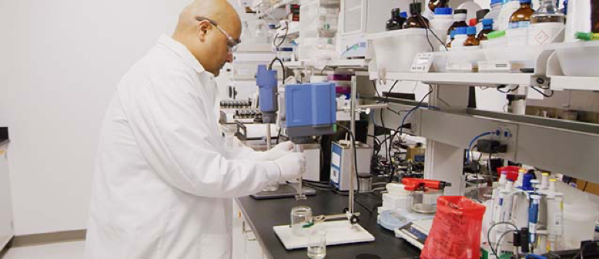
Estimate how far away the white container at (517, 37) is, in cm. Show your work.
Edge pixels: (505, 36), (527, 36)
Actual size ≈ 5.3 cm
Size in pixels = 527 - 505 = 22 px
Focal length ≈ 450 px
Distance from the camera = focal length * actual size / size in pixels = 450 * 5.3 / 22 = 108.4 cm
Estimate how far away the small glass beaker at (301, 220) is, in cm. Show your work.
Edge pixels: (301, 205), (301, 236)
Actual size ≈ 10.8 cm
Size in pixels = 236 - 205 = 31 px
Distance from the camera = focal length * actual size / size in pixels = 450 * 10.8 / 31 = 156.8 cm
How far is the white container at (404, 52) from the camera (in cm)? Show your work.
Edge pixels: (372, 52), (442, 44)
Actual size ≈ 24.1 cm
Size in pixels = sqrt((442 - 372)^2 + (52 - 44)^2) = 70 px
Distance from the camera = focal length * actual size / size in pixels = 450 * 24.1 / 70 = 154.9 cm
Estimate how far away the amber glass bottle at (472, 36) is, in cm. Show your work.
Edge pixels: (471, 26), (471, 46)
Actual size ≈ 5.9 cm
Size in pixels = 46 - 26 = 20 px
Distance from the camera = focal length * actual size / size in pixels = 450 * 5.9 / 20 = 132.8 cm
